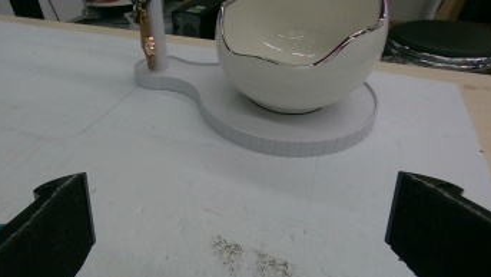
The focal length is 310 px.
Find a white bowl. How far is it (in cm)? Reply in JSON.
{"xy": [299, 46], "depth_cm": 29.7}
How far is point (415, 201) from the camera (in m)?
0.084
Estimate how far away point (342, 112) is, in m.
0.274
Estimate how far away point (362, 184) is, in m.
0.227
